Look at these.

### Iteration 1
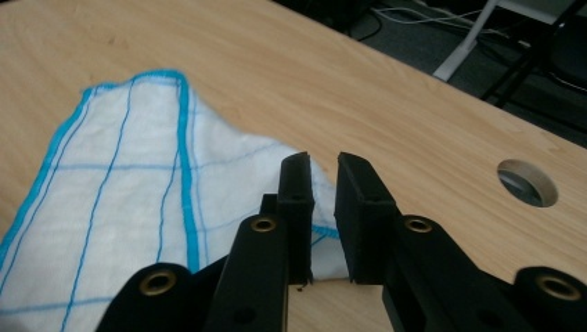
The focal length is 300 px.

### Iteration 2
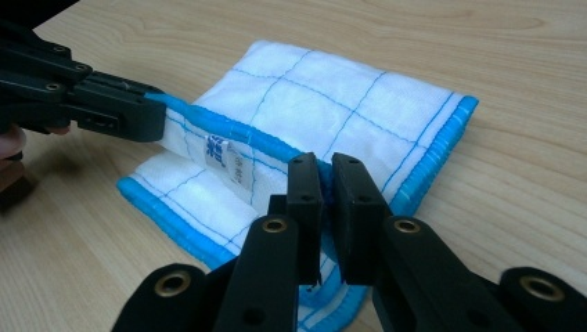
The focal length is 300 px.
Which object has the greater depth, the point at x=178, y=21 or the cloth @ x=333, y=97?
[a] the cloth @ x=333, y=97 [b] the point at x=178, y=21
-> [b]
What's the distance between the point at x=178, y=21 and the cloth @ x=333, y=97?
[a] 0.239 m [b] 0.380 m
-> [a]
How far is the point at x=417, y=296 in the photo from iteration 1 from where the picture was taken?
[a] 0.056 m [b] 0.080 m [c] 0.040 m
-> [a]
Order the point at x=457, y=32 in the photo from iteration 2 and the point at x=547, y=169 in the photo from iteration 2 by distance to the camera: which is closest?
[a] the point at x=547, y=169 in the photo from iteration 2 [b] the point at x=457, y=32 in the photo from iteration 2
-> [a]
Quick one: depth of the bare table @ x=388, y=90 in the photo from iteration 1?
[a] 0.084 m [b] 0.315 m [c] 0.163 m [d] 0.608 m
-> [b]
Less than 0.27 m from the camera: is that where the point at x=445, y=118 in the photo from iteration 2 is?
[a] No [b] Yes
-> [b]
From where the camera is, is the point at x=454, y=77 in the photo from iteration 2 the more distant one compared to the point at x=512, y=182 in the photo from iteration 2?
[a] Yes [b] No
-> [a]
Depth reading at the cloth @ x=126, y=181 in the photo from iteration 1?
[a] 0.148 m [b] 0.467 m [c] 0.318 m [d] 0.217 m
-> [d]
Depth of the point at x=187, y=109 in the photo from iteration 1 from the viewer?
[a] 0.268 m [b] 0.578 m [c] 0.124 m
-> [a]
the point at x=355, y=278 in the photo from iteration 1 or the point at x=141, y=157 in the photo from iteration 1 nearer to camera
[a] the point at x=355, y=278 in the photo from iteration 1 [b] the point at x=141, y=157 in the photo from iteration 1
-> [a]
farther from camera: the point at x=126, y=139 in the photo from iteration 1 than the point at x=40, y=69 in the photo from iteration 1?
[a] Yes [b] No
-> [b]
